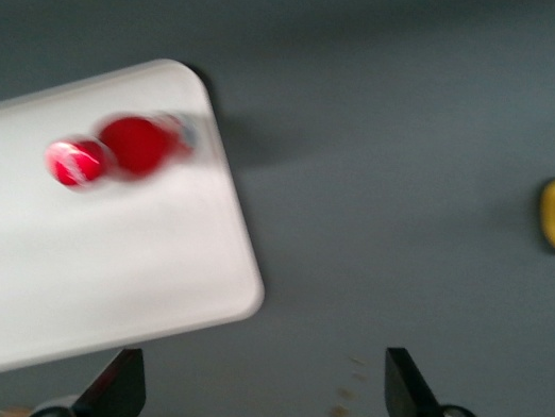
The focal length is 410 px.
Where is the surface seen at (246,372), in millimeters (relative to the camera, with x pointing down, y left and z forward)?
(190, 36, 470)

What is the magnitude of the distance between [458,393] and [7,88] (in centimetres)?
58.3

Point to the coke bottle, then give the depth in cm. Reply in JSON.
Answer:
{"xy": [115, 151], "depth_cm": 26.6}

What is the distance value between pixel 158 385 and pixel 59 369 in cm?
11.7

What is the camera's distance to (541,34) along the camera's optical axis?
1.234ft

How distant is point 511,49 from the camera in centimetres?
38.0

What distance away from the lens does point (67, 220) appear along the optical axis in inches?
16.90

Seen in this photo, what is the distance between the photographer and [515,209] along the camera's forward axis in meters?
0.415

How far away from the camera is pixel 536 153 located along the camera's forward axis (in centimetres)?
40.2

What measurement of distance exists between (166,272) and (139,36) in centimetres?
23.6

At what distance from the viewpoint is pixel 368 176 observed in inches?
16.22

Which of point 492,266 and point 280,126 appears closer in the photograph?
point 280,126

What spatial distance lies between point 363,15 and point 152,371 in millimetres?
441

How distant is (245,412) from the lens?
0.483 m

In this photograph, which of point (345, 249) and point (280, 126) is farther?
point (345, 249)

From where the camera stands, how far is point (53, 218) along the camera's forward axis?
42.9 centimetres

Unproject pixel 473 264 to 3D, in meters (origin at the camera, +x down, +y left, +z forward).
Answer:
(0.060, -0.210, 0.431)
